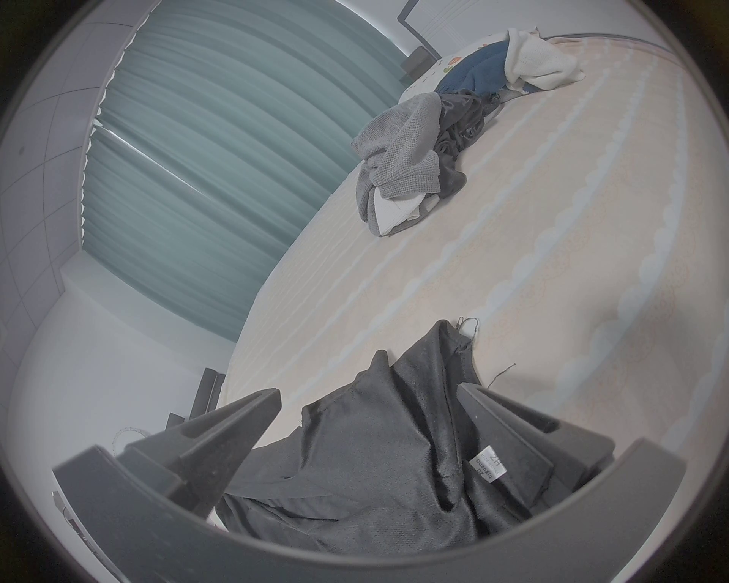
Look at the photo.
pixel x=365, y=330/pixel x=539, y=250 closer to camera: pixel x=539, y=250
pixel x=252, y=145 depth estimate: 1.051 m
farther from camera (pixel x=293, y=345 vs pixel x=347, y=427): pixel x=293, y=345
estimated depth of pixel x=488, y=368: 0.114 m
